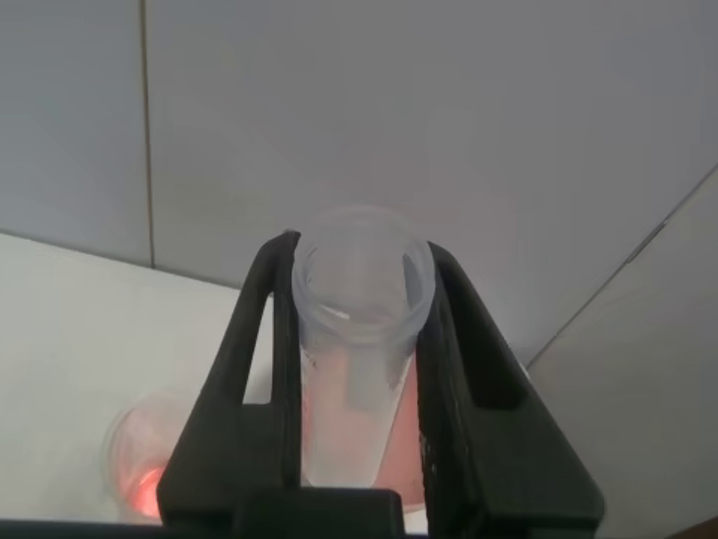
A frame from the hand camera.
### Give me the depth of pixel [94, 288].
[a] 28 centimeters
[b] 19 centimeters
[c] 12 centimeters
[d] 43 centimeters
[d] 43 centimeters

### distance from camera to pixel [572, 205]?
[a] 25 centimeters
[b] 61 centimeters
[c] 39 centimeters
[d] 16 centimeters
[c] 39 centimeters

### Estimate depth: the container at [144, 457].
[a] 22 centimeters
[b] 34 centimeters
[b] 34 centimeters

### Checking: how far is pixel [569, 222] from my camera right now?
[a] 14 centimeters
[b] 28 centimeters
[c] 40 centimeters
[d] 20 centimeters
[c] 40 centimeters

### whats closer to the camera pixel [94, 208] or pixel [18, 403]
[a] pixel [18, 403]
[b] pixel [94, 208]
[a] pixel [18, 403]

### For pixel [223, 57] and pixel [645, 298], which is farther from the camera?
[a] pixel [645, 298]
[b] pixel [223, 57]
[a] pixel [645, 298]

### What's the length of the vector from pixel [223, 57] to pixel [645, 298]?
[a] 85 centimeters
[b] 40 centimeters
[b] 40 centimeters

